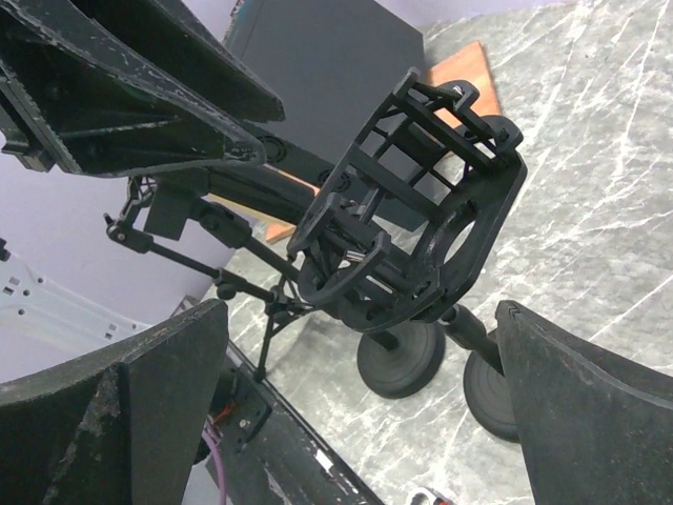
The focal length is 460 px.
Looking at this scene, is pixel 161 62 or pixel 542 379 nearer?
pixel 542 379

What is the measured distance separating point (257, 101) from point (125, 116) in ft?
0.19

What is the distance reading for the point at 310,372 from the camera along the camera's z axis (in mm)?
594

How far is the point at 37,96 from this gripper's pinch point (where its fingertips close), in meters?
0.14

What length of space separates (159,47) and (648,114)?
49.3 centimetres

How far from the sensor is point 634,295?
380mm

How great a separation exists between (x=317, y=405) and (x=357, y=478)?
0.353 ft

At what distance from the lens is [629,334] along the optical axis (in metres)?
0.37

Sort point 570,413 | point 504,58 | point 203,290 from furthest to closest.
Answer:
point 203,290
point 504,58
point 570,413

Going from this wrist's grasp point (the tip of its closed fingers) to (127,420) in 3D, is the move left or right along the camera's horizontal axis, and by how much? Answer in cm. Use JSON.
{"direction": "left", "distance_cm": 5.0}

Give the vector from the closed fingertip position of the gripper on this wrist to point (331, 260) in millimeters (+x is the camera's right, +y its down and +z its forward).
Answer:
(-9, -15, 22)

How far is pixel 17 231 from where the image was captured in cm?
74.5

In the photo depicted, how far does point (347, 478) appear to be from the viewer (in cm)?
47.6

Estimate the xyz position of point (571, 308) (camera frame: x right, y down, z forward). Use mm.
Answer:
(222, 53, 411)

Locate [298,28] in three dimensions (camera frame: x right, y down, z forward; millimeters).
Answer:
(-49, -293, 601)

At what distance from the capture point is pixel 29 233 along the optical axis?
754 millimetres

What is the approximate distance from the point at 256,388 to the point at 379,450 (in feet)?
0.74

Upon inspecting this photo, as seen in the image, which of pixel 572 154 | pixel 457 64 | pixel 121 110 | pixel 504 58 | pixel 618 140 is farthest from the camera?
pixel 457 64

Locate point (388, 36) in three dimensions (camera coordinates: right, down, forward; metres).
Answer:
(0.086, -0.354, 0.738)

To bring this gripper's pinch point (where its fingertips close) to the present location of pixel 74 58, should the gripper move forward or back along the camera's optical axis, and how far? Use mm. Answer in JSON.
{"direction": "forward", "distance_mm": 30}

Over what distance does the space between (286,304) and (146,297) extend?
40.5cm

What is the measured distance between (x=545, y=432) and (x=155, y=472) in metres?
0.09

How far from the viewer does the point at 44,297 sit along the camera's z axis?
0.47 metres

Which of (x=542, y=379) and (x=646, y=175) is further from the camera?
(x=646, y=175)

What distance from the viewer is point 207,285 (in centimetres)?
94.1

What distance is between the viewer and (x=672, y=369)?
333 mm
